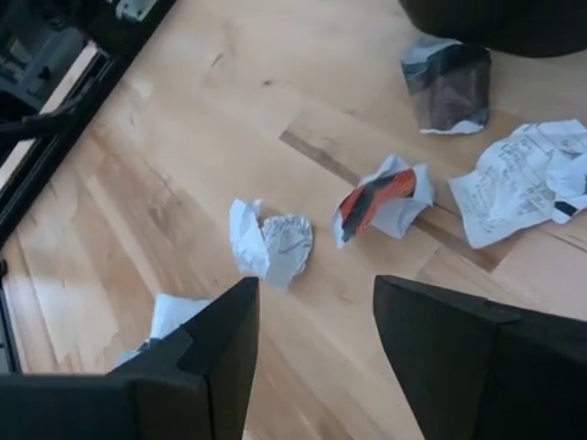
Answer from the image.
After turning the printed photo 360 degrees, which side of the dark packet at (446, 86) is the small white wad at (273, 242) on, right or left?
Left.
Measuring horizontal pixel position from the image's left edge, is the small white wad at (273, 242) farther from that edge than the dark packet at (446, 86)?
No.
